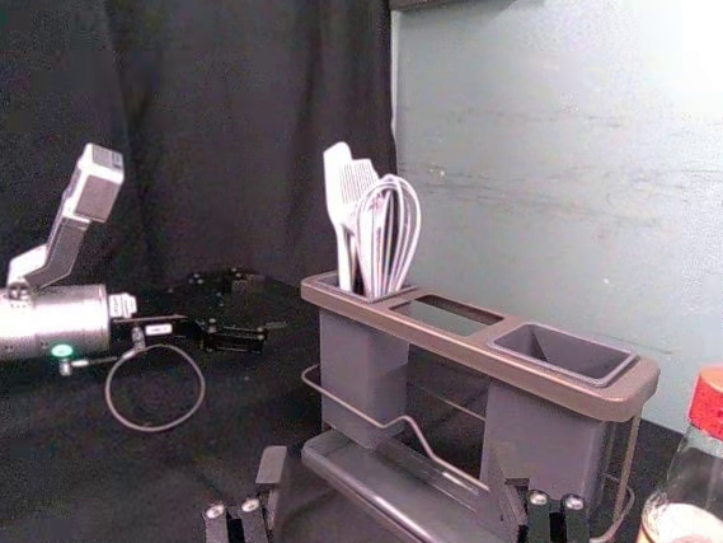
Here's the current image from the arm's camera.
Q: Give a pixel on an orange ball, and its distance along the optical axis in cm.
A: Not visible.
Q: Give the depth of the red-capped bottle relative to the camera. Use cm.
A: 22.8
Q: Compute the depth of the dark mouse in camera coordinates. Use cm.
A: Not visible.
